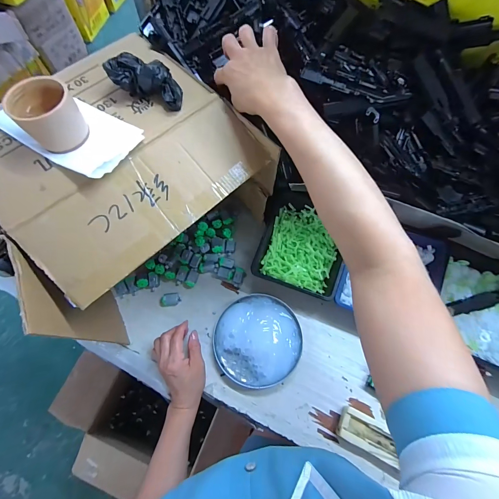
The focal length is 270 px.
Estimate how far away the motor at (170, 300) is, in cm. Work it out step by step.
Edges: (159, 301), (180, 298)
Real size ~ 3.8 cm
Size in the image = sqrt((180 - 159)**2 + (301 - 298)**2) = 21 px
Depth = focal length * real size / size in the image = 270 * 3.8 / 21 = 48.9 cm
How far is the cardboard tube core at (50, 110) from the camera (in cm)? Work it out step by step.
Edges: (16, 83), (83, 144)
Real size ~ 10.1 cm
Size in the image = sqrt((83 - 16)**2 + (144 - 83)**2) = 91 px
Depth = focal length * real size / size in the image = 270 * 10.1 / 91 = 30.0 cm
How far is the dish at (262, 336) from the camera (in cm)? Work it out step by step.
Edges: (257, 293), (257, 389)
Real size ~ 15.9 cm
Size in the image = 389 - 293 = 96 px
Depth = focal length * real size / size in the image = 270 * 15.9 / 96 = 44.7 cm
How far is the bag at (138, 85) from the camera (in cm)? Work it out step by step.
Edges: (102, 64), (182, 95)
Real size ~ 10.8 cm
Size in the image = sqrt((182 - 102)**2 + (95 - 64)**2) = 86 px
Depth = focal length * real size / size in the image = 270 * 10.8 / 86 = 33.9 cm
